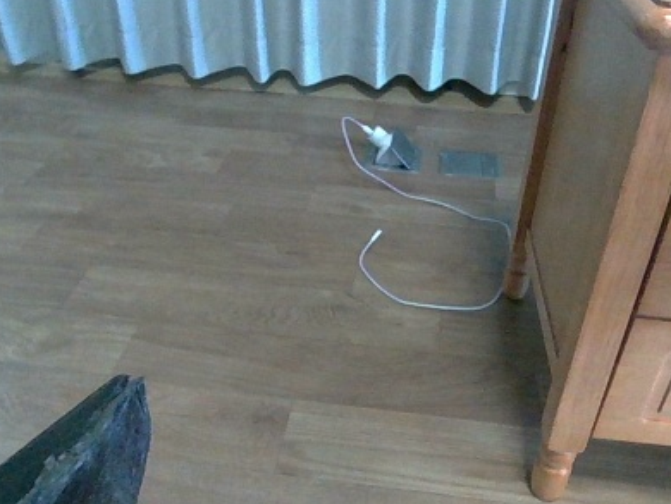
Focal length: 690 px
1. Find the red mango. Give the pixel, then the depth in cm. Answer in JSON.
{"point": null, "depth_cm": null}
